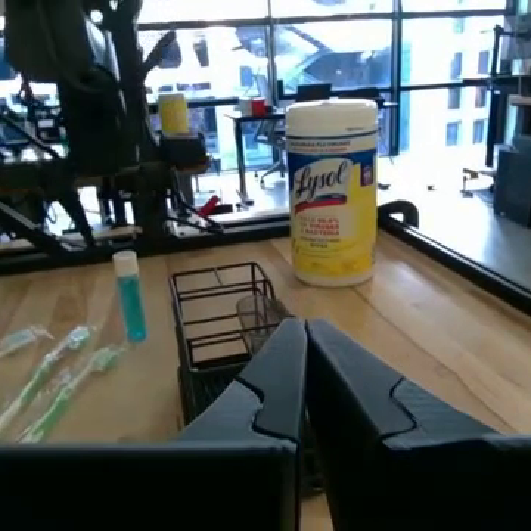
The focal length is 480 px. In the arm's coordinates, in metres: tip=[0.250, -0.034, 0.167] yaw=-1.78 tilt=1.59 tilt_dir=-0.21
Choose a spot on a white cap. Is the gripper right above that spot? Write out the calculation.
White cap: pixel (123, 264)
Going straight down, the gripper lands: below the picture
Offset right in the picture ≈ -0.159 m
Offset up in the picture ≈ 0.339 m
Picture right, in the arm's axes = (cos(yaw), sin(yaw)) = (cos(-1.78), sin(-1.78)) = (-0.208, -0.978)
Picture up, in the arm's axes = (-sin(yaw), cos(yaw)) = (0.978, -0.208)
Move = offset right · picture right + offset up · picture up = -0.159 · (-0.208, -0.978) + 0.339 · (0.978, -0.208) = (0.365, 0.085) m
Goal = tip + move = (0.250, -0.034) + (0.365, 0.085) = (0.615, 0.051) m
Distance to move = √(0.365² + 0.085²) = 0.375 m
Lined up (within 0.02 m)? 0.375 ≥ 0.02, so no
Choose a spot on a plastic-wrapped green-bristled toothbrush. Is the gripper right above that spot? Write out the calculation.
Plastic-wrapped green-bristled toothbrush: pixel (37, 432)
Going straight down, the gripper lands: below the picture
Offset right in the picture ≈ -0.204 m
Offset up in the picture ≈ 0.204 m
Picture right, in the arm's axes = (cos(yaw), sin(yaw)) = (cos(-1.78), sin(-1.78)) = (-0.208, -0.978)
Picture up, in the arm's axes = (-sin(yaw), cos(yaw)) = (0.978, -0.208)
Move = offset right · picture right + offset up · picture up = -0.204 · (-0.208, -0.978) + 0.204 · (0.978, -0.208) = (0.242, 0.157) m
Goal = tip + move = (0.250, -0.034) + (0.242, 0.157) = (0.492, 0.123) m
Distance to move = √(0.242² + 0.157²) = 0.288 m
Lined up (within 0.02 m)? 0.288 ≥ 0.02, so no
